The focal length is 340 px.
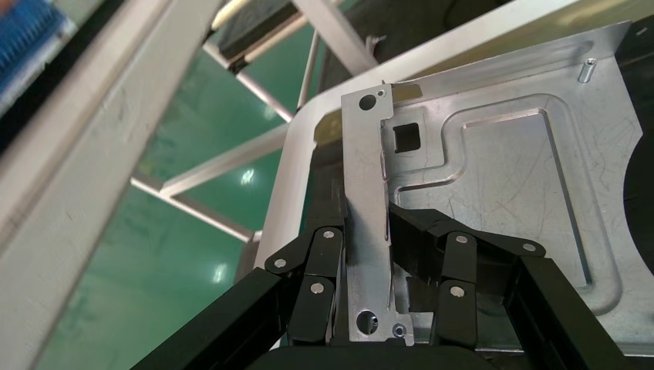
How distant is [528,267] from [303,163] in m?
0.305

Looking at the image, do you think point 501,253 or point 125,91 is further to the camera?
point 125,91

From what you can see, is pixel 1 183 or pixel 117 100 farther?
pixel 117 100

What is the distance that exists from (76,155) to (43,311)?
0.066m

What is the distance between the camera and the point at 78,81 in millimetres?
156

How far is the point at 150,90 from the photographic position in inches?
7.49

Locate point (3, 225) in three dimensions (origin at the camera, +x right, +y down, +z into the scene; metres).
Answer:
(-0.119, 0.013, 0.122)

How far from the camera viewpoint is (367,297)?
0.137 m

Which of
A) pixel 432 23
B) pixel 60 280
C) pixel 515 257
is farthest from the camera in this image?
pixel 432 23

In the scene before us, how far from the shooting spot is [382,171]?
15.4 cm

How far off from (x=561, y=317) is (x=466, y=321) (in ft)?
0.079

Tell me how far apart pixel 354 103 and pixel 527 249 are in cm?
10.2

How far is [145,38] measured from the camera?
7.56 inches

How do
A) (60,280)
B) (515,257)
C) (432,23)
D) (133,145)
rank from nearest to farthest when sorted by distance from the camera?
(515,257), (60,280), (133,145), (432,23)

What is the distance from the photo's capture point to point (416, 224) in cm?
13.2

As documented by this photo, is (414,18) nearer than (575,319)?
No

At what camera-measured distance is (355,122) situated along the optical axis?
167mm

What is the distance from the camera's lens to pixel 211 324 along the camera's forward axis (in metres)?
0.084

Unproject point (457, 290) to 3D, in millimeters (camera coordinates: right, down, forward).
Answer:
(36, 28, 92)

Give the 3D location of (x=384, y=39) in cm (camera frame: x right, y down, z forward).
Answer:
(18.9, -50.0, 111.8)

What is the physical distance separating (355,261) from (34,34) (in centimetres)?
16.9

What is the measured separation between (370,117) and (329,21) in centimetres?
31.1

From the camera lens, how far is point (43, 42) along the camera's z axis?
0.146 m
